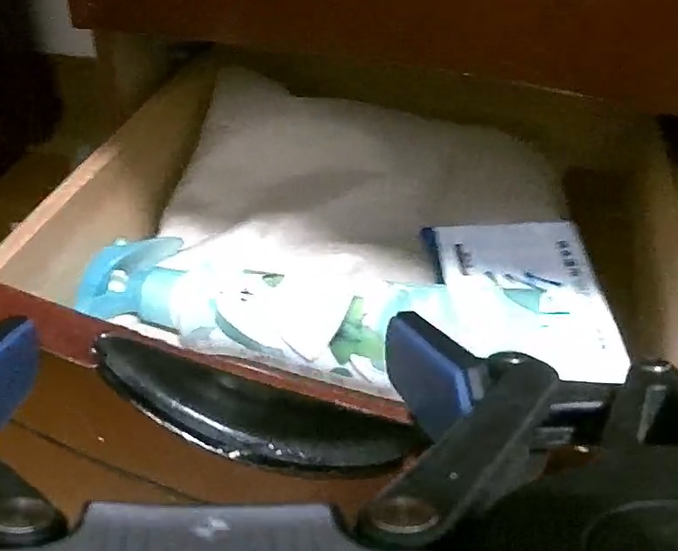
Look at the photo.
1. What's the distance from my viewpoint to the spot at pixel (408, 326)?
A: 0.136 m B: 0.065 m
A
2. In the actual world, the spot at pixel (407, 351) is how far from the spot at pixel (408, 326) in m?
0.005 m.
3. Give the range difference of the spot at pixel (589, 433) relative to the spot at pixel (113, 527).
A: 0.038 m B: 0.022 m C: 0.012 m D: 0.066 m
A
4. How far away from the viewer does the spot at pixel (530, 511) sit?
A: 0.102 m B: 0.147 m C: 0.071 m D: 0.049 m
C
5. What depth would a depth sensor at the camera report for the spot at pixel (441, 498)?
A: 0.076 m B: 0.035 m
A
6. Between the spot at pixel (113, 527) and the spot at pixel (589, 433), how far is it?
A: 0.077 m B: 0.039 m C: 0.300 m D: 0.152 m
A
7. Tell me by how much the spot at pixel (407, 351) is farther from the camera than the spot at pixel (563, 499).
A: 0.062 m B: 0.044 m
A
